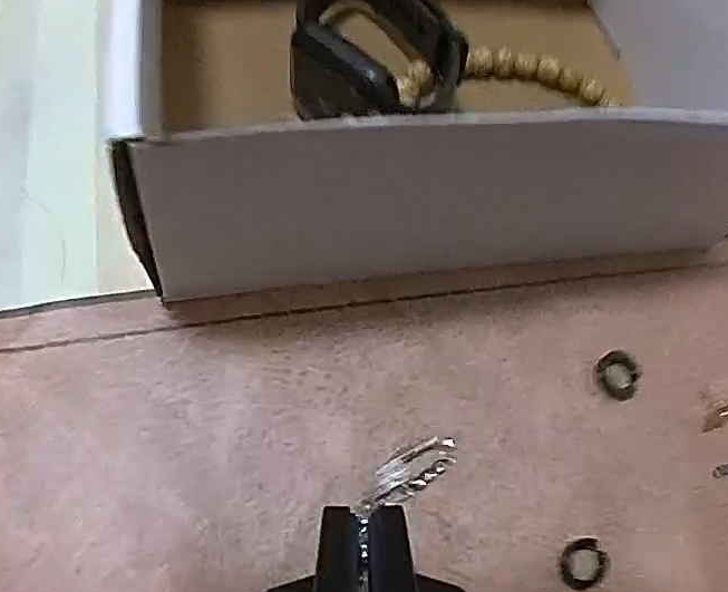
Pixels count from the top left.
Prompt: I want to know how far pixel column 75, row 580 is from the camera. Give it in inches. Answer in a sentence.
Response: From the lens, pixel column 75, row 580 is about 5.5 in away.

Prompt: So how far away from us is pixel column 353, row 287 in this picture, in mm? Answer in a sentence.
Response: From the viewpoint of this photo, pixel column 353, row 287 is 183 mm away.

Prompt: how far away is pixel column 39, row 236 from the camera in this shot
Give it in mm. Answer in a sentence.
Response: The distance between the lens and pixel column 39, row 236 is 174 mm.

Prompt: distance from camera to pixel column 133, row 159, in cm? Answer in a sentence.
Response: From where the picture was taken, pixel column 133, row 159 is about 11.5 cm away.

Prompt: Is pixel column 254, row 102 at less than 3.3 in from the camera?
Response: no

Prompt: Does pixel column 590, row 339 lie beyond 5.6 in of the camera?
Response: yes

